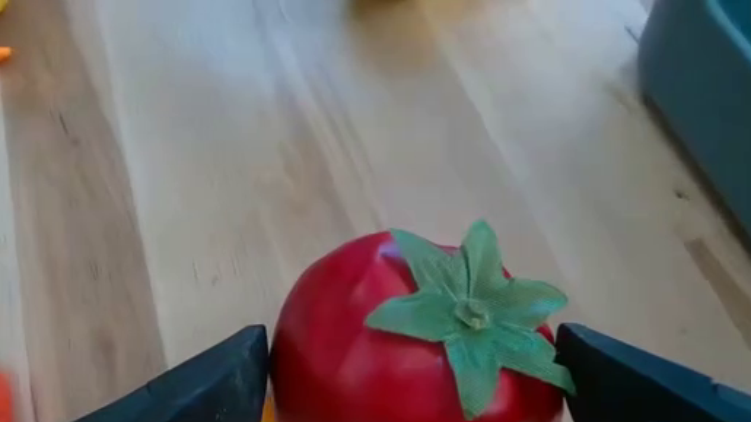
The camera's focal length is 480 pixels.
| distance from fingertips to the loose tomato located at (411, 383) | 2.3 cm |
